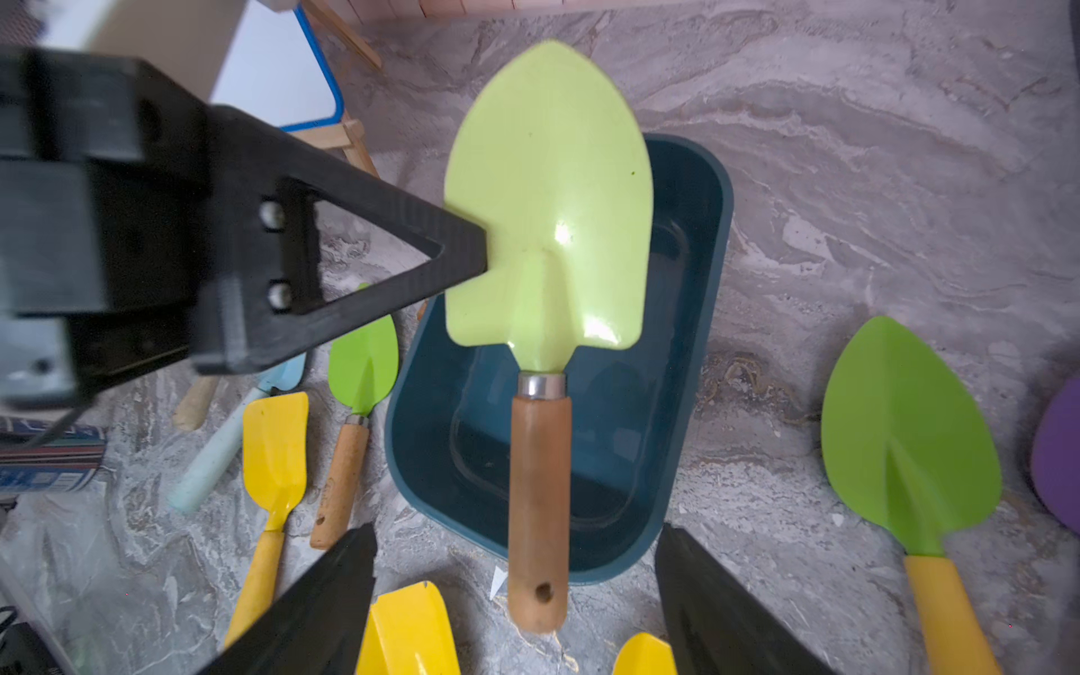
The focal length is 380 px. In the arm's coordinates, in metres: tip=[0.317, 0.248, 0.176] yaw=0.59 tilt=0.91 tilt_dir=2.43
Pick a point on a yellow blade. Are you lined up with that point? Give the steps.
Yellow blade: pixel (275, 418)
Going straight down, the gripper lands at: (563, 534)
Offset right in the picture: about -0.264 m
Offset up in the picture: about 0.072 m
Picture right, in the arm's axes = (cos(yaw), sin(yaw)) = (cos(0.59), sin(0.59)) = (0.831, 0.556)
Picture up, in the arm's axes = (-sin(yaw), cos(yaw)) = (-0.556, 0.831)
Move = offset right * picture right + offset up * picture up = -0.264 * (0.831, 0.556) + 0.072 * (-0.556, 0.831) = (-0.259, -0.087) m
Target = tip + move = (0.317, 0.248) + (-0.259, -0.087) = (0.058, 0.161) m
Distance to move = sqrt((-0.259)^2 + (-0.087)^2) = 0.273 m
Lined up (within 0.02 m)? 0.273 >= 0.02, so no
